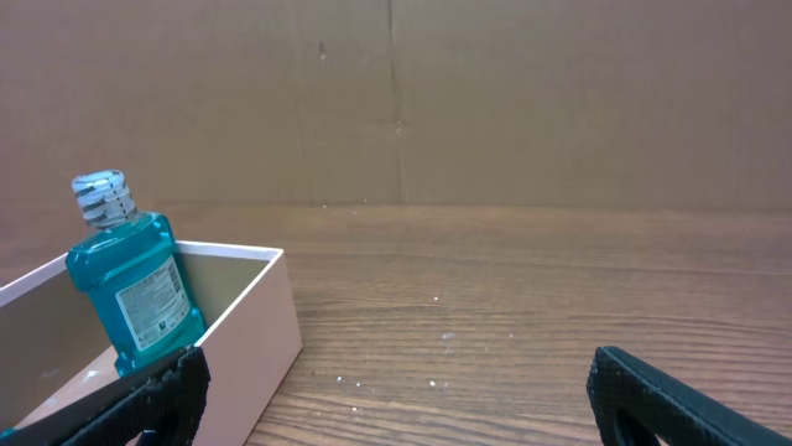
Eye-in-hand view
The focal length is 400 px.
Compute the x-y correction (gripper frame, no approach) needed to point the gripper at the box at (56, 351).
278 millimeters left, then 162 millimeters down
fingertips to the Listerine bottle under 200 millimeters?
no
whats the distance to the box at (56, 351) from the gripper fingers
368 millimeters
